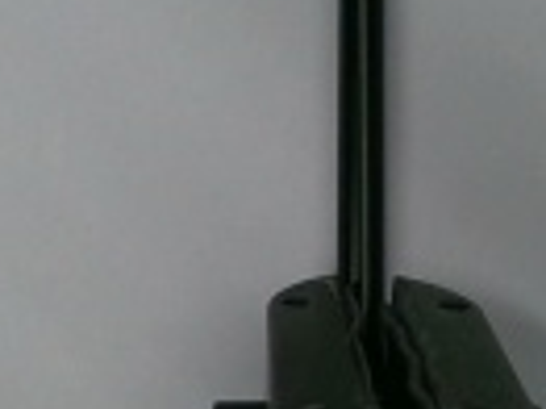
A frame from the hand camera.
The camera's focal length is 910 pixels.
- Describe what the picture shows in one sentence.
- Two dark gripper fingers at the bottom of the view are positioned around a long, thin black object that runs up to the top edge against a plain grey surface.
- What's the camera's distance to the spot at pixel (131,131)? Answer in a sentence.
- From where the picture was taken, the spot at pixel (131,131) is about 12.0 cm away.
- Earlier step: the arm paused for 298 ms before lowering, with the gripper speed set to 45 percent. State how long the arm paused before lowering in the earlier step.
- 298 ms
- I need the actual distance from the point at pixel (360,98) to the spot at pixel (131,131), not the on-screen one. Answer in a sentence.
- The point at pixel (360,98) and the spot at pixel (131,131) sit about 3.0 cm from each other.
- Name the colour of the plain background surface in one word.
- Grey
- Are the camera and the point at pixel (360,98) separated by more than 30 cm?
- No.
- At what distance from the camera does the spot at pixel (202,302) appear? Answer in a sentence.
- The spot at pixel (202,302) lies at roughly 11.4 cm from the camera.
